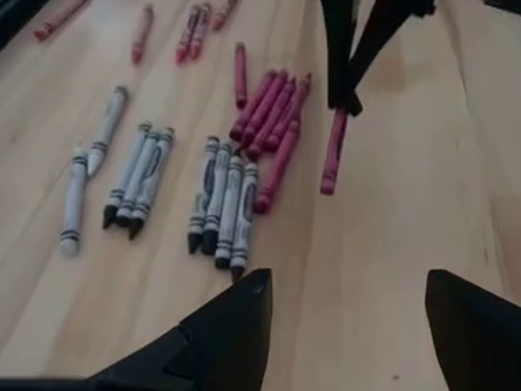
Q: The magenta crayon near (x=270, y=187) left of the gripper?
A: yes
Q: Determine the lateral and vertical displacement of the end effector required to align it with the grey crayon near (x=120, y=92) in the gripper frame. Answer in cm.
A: 15.7 centimeters left and 2.7 centimeters up
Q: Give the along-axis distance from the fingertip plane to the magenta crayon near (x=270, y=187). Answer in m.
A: 0.168 meters
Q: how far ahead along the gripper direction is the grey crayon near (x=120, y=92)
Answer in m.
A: 0.242 meters
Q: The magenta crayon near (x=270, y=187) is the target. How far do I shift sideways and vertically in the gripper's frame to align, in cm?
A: 4.0 centimeters left and 2.4 centimeters down
